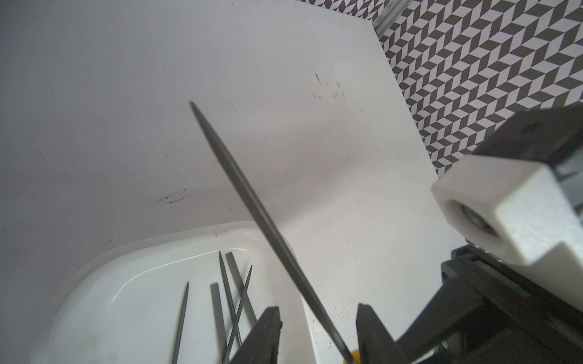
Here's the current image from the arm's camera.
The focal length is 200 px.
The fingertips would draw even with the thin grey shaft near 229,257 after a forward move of 12.1 cm.
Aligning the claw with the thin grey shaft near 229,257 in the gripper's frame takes 8.7 cm to the left and 8.9 cm down.
